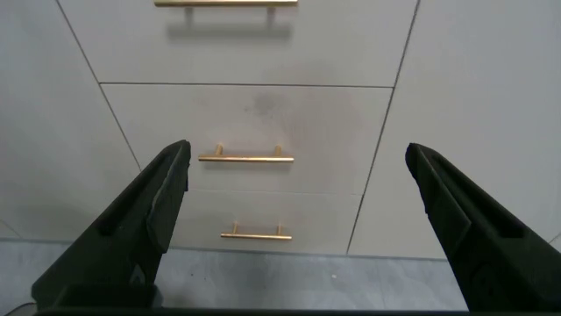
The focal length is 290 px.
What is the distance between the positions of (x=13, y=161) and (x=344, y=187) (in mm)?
635

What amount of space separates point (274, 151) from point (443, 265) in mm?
597

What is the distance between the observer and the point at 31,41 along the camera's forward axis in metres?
0.37

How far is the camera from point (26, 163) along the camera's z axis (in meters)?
0.55

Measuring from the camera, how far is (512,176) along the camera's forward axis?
559 millimetres

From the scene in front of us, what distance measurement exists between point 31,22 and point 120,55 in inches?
3.95

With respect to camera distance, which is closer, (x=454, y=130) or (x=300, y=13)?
(x=300, y=13)

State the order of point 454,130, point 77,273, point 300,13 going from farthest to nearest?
point 454,130 → point 300,13 → point 77,273

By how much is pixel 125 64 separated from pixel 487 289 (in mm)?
438

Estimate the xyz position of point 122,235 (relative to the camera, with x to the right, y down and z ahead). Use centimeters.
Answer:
(-4.2, 2.1, 7.7)

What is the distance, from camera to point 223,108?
0.44 metres

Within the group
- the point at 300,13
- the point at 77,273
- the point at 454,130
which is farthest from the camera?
the point at 454,130

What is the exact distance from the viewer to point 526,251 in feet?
0.23

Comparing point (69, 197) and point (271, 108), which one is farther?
point (69, 197)

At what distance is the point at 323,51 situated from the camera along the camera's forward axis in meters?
0.37

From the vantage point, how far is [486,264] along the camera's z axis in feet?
0.25

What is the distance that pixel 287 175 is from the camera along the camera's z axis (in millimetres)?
536

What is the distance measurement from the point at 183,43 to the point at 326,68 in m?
0.19

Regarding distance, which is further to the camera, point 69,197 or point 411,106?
point 69,197

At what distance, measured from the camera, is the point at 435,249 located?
72.3cm

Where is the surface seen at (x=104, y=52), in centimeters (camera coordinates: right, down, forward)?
(-22.8, -13.6, 37.4)

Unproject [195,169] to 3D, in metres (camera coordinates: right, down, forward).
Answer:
(-0.154, 0.024, 0.532)

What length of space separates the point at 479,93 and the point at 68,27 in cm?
56.0
